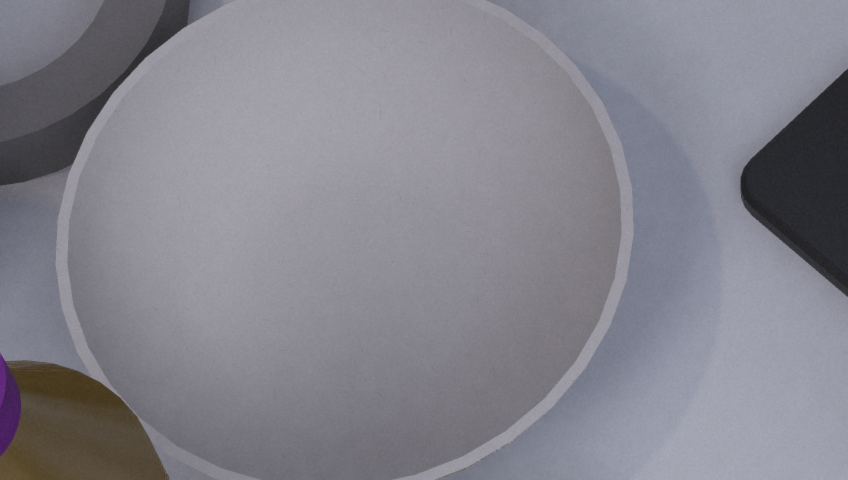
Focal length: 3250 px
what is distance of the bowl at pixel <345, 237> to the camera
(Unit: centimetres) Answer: 85.9 cm
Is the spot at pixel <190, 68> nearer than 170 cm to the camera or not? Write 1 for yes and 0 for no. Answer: 1
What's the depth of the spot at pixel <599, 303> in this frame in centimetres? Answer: 81.2 cm
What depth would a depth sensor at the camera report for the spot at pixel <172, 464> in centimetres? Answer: 84.0 cm
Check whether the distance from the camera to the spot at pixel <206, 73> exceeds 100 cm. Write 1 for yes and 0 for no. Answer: 0
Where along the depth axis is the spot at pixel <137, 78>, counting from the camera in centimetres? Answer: 84.4 cm
